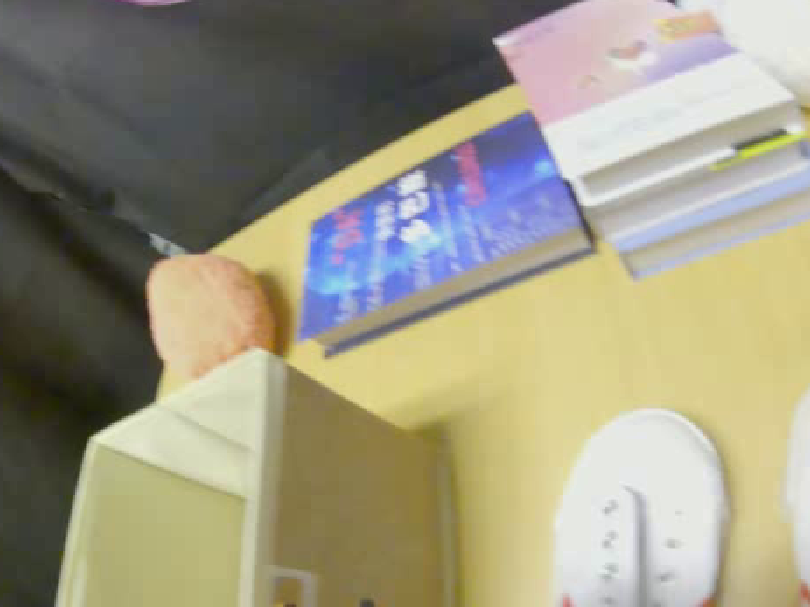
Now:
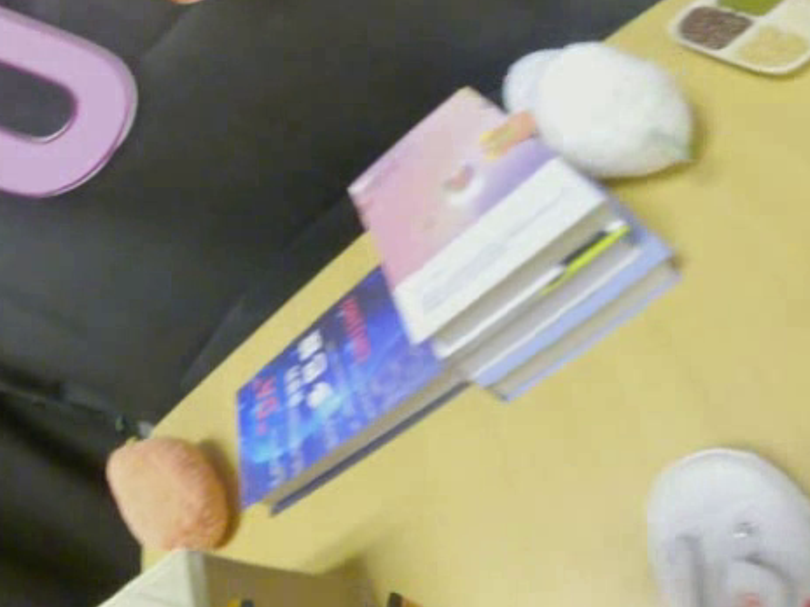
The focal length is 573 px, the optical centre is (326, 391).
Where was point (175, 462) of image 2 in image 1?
[229, 281]
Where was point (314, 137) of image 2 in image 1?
[453, 2]
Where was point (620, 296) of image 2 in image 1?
[781, 201]
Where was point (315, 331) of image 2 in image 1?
[419, 172]
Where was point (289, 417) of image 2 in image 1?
[374, 250]
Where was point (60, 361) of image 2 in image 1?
[122, 174]
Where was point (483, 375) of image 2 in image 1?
[623, 239]
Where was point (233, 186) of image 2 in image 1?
[363, 21]
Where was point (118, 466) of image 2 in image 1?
[162, 275]
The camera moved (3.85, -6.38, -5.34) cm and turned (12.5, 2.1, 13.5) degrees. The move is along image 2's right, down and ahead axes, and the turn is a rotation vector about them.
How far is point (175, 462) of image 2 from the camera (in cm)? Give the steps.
In image 1: (229, 281)
Lens distortion: too large to triangulate
Depth ≈ 62.3 cm
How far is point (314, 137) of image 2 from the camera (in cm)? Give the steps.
In image 1: (453, 2)
Lens distortion: too large to triangulate
Depth ≈ 63.9 cm
